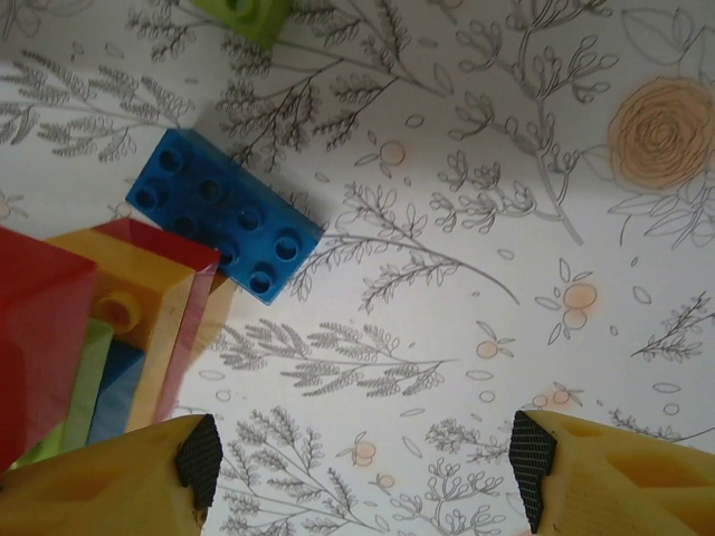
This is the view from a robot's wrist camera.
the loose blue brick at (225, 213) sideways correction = left 4.8 cm
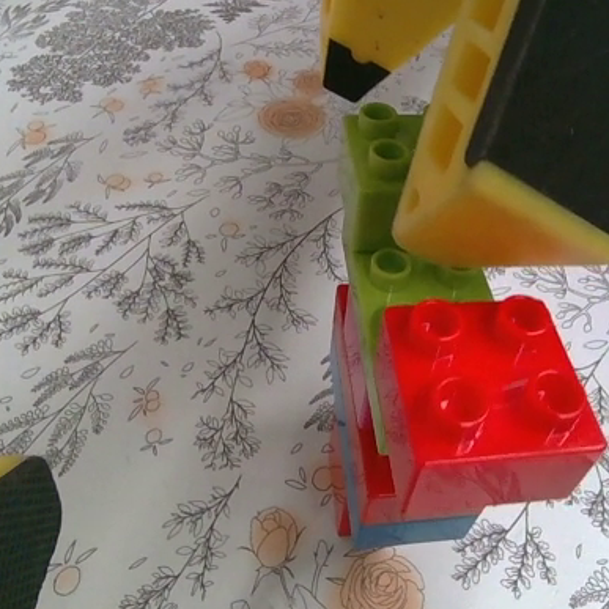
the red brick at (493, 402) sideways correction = right 2.4 cm
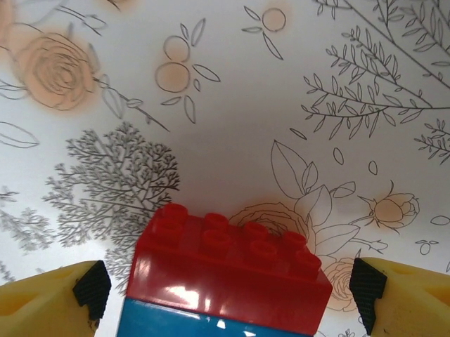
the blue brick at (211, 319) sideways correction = left 0.6 cm
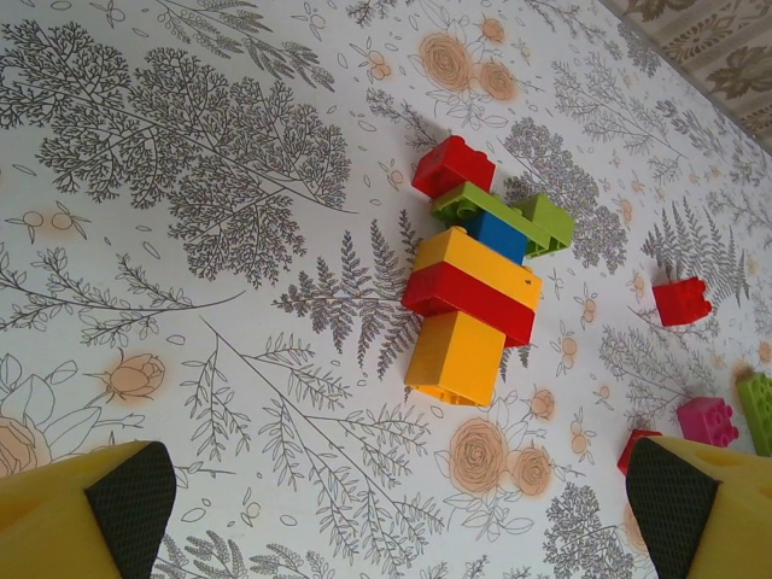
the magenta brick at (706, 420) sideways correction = right 22.4 cm
